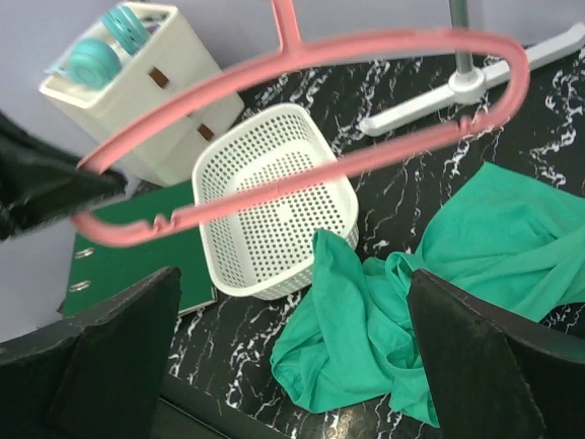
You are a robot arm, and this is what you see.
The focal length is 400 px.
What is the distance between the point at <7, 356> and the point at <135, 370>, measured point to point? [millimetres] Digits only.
42
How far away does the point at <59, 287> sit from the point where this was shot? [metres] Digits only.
0.862
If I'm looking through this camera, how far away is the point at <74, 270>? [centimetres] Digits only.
76.2
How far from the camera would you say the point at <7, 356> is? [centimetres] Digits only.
7.1
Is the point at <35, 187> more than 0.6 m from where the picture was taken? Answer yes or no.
no
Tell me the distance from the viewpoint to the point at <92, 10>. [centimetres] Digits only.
85.1
